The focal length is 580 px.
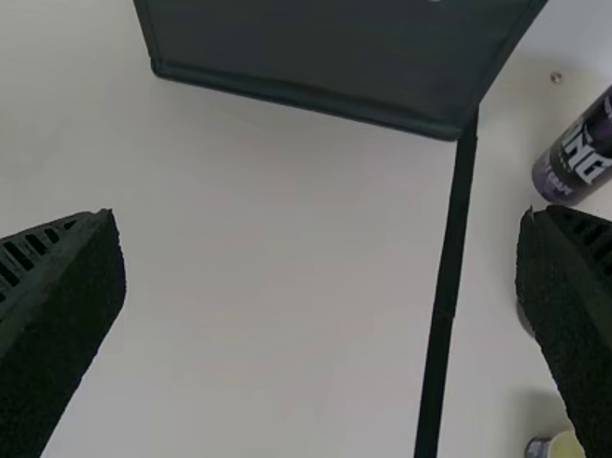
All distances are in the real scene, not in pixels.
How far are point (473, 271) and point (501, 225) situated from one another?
0.175 feet

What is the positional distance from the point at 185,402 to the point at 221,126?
0.766 feet

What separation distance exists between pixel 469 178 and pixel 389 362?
0.608 feet

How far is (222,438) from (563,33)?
18.80 inches

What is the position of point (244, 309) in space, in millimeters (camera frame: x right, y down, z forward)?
(-47, 63, 472)

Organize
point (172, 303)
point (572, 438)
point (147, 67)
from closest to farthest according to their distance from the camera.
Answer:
point (572, 438) → point (172, 303) → point (147, 67)

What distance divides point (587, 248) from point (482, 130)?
1.569ft

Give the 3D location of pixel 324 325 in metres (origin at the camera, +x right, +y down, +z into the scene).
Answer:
(0.016, 0.077, 0.471)

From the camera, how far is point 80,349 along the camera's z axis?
0.10 metres

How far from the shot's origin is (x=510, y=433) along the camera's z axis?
453 millimetres

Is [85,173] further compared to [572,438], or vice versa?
[85,173]

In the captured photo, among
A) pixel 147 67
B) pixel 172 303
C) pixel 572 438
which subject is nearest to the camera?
pixel 572 438

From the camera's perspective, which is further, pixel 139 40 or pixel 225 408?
pixel 139 40

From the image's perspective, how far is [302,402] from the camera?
45.1 cm

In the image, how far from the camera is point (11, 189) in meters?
0.49

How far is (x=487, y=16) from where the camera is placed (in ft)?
1.24

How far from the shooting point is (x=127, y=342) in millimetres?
457

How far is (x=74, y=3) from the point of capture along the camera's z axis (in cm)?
55.7

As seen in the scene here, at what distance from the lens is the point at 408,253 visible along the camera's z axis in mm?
498

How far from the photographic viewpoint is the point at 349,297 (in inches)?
18.93

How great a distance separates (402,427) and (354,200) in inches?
7.48

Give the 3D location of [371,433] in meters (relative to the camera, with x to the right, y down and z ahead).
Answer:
(0.051, 0.154, 0.447)
